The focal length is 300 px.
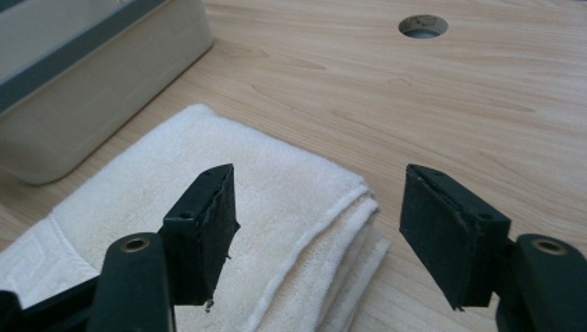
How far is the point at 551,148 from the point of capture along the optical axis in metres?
0.20

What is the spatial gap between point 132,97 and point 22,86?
86mm

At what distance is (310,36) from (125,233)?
27.9 cm

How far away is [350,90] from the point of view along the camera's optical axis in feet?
0.89

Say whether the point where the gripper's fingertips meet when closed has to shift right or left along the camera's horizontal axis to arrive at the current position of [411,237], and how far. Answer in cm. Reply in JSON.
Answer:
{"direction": "right", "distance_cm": 2.8}

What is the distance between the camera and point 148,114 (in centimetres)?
29.8

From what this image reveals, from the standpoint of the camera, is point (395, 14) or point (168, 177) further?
point (395, 14)

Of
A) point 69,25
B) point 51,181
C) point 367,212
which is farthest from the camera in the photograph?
point 69,25

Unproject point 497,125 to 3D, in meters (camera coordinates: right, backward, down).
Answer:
(0.152, -0.221, -0.030)

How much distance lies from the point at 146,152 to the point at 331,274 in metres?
0.13

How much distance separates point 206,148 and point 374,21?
264 millimetres

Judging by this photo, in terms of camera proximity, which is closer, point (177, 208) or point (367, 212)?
point (177, 208)

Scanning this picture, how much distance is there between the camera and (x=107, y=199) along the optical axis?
0.17 metres

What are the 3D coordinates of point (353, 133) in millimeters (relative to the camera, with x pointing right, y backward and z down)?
(48, -239, -25)

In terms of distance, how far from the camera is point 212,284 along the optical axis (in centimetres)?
7.6

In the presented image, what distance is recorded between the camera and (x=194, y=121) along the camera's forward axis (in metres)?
0.19

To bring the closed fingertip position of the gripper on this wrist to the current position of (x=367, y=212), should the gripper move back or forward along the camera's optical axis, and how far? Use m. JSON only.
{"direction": "forward", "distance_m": 0.029}

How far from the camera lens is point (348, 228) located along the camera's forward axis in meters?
0.14

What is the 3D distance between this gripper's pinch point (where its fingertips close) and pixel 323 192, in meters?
0.04

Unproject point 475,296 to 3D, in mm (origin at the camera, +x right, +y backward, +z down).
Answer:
(43, -70, 31)

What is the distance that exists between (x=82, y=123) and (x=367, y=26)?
298 mm

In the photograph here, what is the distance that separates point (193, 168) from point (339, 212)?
0.286 feet

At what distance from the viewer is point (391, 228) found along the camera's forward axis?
185mm

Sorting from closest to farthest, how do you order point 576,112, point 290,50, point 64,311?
1. point 64,311
2. point 576,112
3. point 290,50

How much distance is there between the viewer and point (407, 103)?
250mm

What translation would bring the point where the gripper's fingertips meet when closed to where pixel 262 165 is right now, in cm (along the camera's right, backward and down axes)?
(-2.5, -5.2, -0.7)

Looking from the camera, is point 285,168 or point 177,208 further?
point 285,168
